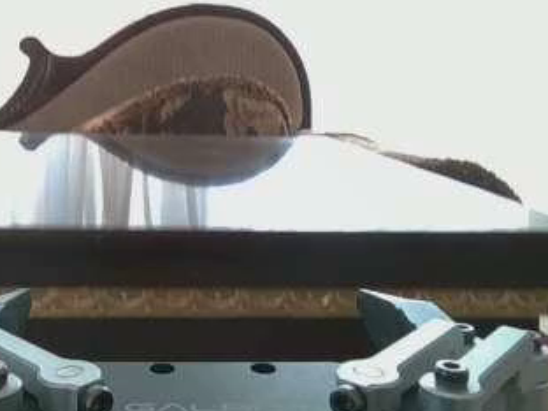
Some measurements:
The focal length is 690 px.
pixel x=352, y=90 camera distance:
266cm.
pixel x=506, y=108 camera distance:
280cm.
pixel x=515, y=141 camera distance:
282cm.
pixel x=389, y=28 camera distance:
265cm.
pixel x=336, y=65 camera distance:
263cm.
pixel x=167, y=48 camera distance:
185cm.
